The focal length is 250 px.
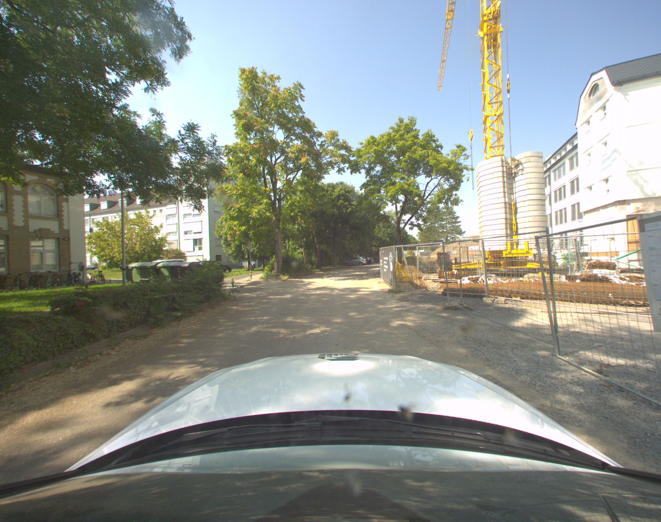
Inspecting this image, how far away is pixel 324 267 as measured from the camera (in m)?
31.7

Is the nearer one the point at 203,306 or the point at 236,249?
the point at 203,306

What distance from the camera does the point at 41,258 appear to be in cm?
1647

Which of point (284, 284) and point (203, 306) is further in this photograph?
point (284, 284)

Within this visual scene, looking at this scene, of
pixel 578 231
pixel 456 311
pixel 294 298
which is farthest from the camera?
pixel 578 231

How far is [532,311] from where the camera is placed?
22.0 feet

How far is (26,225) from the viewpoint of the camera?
15450 mm

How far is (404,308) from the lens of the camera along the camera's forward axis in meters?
7.20

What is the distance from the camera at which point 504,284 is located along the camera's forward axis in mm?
7898

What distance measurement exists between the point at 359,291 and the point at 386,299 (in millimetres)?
2219

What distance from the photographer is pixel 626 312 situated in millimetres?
5606

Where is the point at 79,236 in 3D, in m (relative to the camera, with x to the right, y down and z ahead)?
(-18.16, -1.62, 17.59)

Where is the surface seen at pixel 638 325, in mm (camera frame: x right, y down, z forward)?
(6399, 1383, 5217)

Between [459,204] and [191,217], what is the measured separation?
45.5m

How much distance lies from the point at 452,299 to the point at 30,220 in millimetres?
24642

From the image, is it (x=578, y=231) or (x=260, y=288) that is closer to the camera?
(x=260, y=288)

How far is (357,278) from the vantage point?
16824 mm

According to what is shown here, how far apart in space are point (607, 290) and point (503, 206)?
6.92 meters

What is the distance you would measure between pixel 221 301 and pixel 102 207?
66.1 m

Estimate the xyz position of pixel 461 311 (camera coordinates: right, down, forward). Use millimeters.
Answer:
(3466, 1404, 6806)

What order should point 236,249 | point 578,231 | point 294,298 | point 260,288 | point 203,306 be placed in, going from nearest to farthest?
point 203,306, point 294,298, point 260,288, point 236,249, point 578,231

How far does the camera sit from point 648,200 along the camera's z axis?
922 inches

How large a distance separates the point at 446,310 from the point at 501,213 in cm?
942
